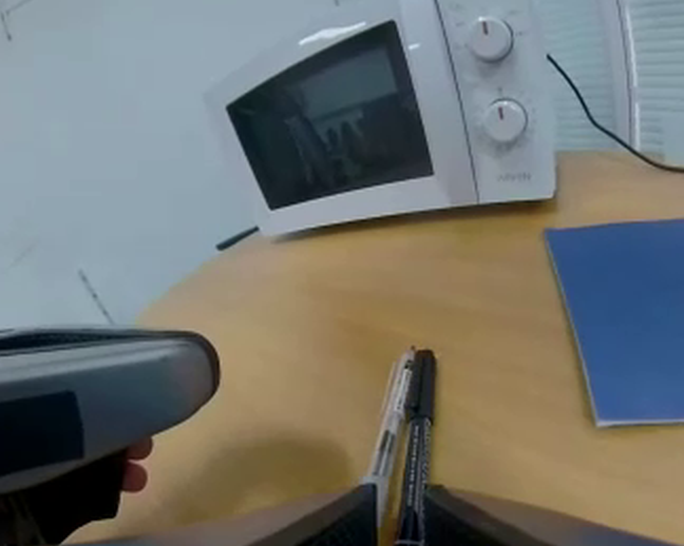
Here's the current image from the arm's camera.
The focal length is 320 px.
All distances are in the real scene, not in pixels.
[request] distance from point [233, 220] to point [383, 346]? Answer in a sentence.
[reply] The 3D distance between point [233, 220] and point [383, 346] comes to 1437 mm.
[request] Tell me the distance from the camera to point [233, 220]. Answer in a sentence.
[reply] The picture puts point [233, 220] at a depth of 1501 mm.
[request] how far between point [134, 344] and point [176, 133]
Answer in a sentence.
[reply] The actual distance between point [134, 344] and point [176, 133] is close to 1555 mm.
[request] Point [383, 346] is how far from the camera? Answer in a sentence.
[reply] Point [383, 346] sits 197 mm from the camera.
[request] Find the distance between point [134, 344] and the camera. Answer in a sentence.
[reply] The distance between the lens and point [134, 344] is 86 mm.
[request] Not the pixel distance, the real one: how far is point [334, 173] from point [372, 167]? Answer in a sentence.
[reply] The distance separating point [334, 173] and point [372, 167] is roughly 55 mm.
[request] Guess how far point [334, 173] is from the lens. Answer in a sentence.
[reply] Point [334, 173] appears at a camera distance of 403 mm.
